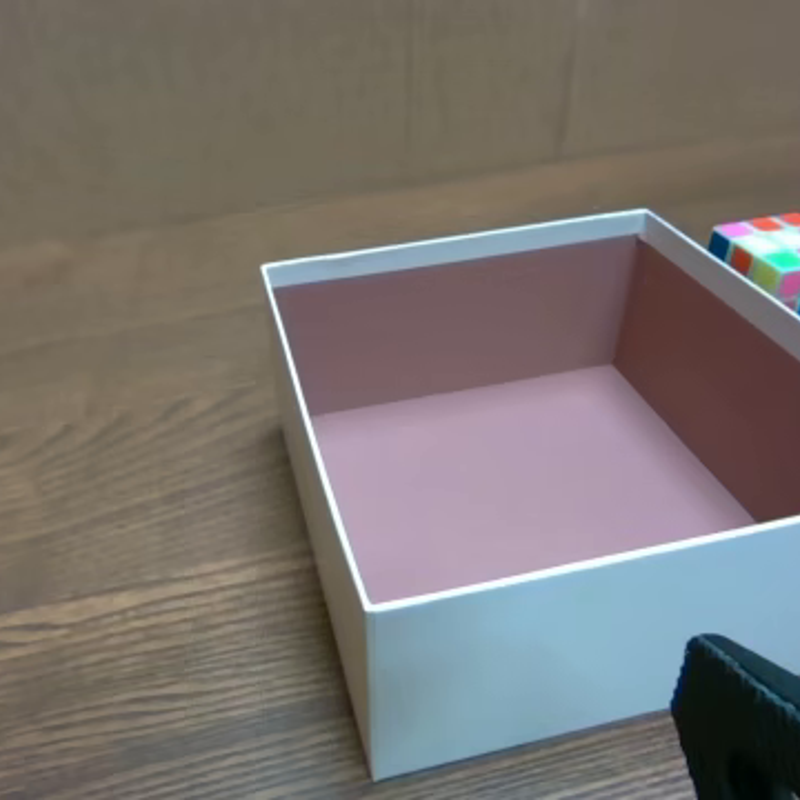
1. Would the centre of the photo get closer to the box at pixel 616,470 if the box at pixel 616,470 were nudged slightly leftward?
yes
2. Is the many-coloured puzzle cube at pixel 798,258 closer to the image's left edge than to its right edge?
no
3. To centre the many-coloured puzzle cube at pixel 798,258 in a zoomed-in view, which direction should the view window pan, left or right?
right
